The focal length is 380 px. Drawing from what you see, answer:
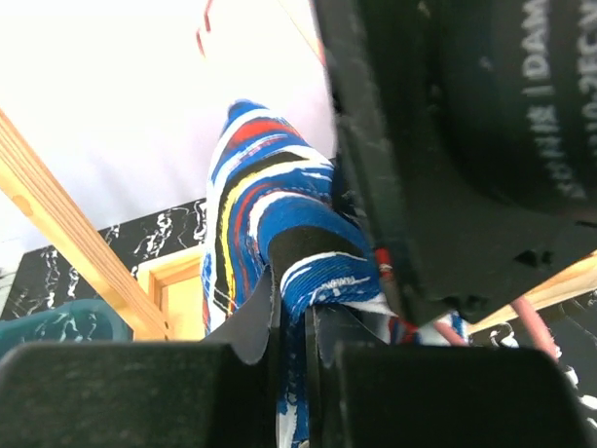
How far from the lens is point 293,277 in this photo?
4.41 inches

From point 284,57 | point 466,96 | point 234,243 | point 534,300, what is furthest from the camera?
point 284,57

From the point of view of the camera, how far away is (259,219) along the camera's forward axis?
0.494ft

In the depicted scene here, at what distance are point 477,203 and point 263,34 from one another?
583 mm

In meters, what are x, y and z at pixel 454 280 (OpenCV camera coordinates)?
(0.031, 0.011, 0.074)

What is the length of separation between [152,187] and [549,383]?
720mm

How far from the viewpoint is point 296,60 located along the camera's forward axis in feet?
1.999

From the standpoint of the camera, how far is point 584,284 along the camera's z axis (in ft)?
1.446

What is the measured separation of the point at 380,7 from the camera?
0.053m

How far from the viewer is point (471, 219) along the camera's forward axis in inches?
2.70

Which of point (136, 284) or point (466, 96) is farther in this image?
point (136, 284)

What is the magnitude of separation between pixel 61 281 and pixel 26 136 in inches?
9.35

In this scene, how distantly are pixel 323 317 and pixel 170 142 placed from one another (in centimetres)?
61.3

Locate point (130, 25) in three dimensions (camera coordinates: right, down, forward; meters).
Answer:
(-0.229, -0.271, 0.521)

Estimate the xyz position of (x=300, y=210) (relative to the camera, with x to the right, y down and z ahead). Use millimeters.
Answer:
(1, -5, 141)

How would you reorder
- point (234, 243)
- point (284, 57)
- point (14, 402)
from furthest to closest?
point (284, 57), point (234, 243), point (14, 402)

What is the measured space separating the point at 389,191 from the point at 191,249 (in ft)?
1.734

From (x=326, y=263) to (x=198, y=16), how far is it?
53.9 cm

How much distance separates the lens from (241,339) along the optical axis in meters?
0.080

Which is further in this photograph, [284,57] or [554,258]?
[284,57]

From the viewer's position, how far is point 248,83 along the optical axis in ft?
2.011

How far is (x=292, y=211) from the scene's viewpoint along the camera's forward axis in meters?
0.142

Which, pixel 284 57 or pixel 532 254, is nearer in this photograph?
pixel 532 254
